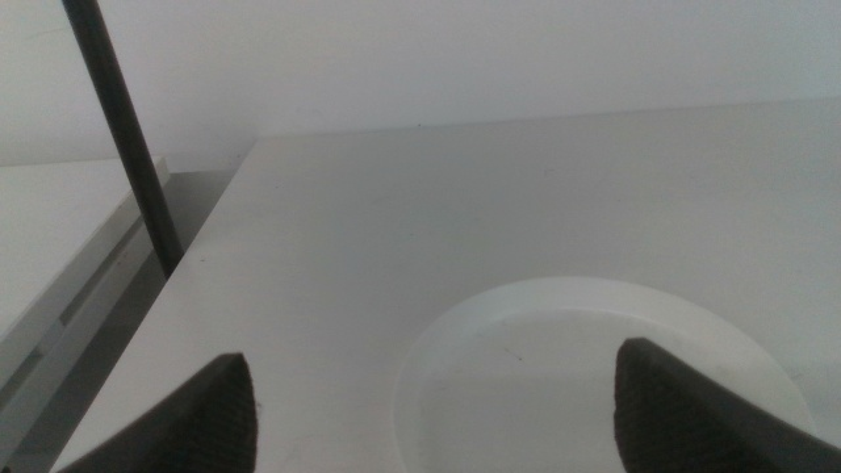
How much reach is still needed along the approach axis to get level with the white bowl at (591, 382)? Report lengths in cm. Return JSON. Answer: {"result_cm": 15.7}
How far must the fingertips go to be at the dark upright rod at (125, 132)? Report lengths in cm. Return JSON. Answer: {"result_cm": 34.9}
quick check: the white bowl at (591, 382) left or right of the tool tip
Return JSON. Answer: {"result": "right"}
